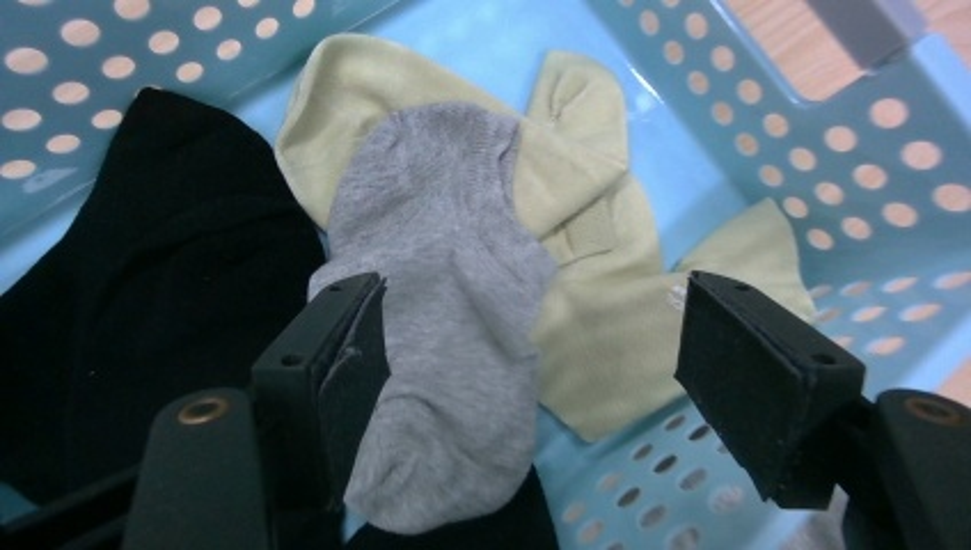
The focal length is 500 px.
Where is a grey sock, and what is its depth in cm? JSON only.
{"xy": [427, 228], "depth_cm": 17.1}
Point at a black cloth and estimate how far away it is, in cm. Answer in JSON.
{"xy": [147, 312], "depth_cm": 15.8}
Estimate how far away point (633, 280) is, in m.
0.184
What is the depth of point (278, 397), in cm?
6.7
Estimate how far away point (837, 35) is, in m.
0.141
